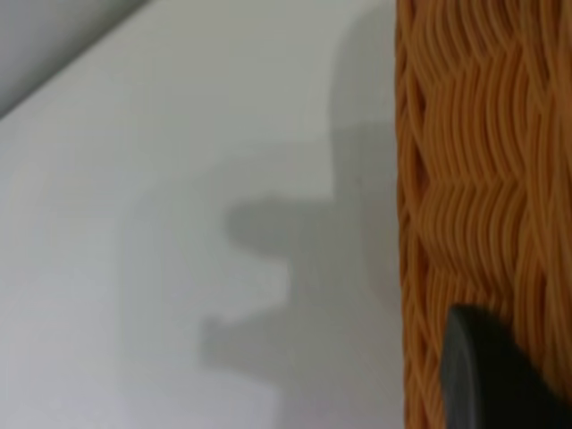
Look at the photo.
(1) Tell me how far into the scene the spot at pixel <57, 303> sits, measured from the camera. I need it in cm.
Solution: 31.6 centimeters.
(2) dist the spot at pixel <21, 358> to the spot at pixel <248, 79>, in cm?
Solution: 20.7 centimeters.
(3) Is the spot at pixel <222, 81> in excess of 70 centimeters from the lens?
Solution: No.
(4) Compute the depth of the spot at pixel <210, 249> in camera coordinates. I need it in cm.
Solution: 31.4 centimeters.
